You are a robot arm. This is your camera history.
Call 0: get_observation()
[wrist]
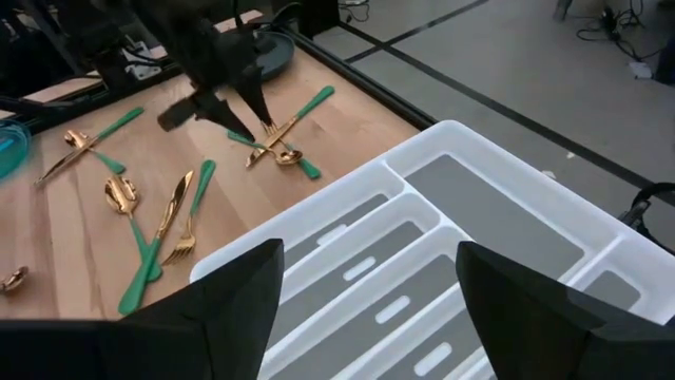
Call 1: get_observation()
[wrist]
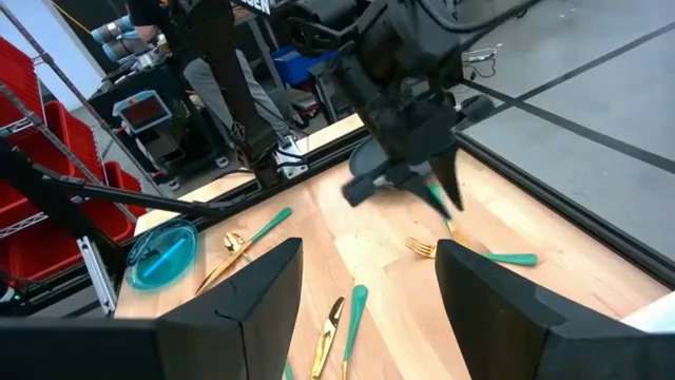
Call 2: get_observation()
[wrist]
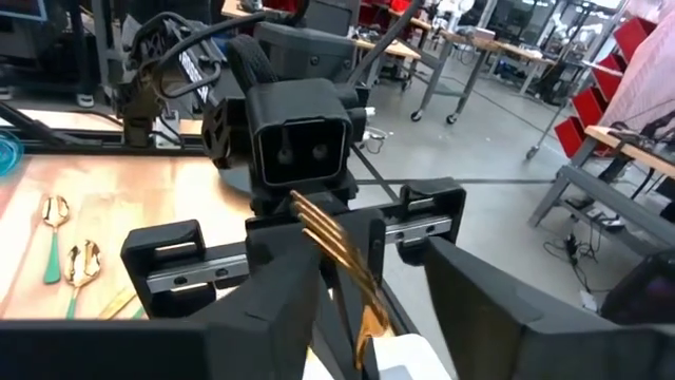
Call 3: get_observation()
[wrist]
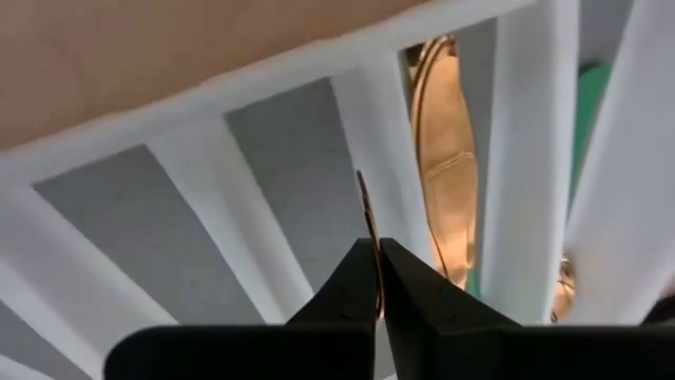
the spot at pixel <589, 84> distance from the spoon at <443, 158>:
70 millimetres.
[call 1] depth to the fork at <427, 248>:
507 millimetres.
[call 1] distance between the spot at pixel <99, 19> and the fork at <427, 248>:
4248 millimetres.
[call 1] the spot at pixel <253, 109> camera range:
623 millimetres.
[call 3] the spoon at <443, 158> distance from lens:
132 millimetres.
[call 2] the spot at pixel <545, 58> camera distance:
5213 millimetres.
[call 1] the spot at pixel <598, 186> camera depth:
1539 millimetres.
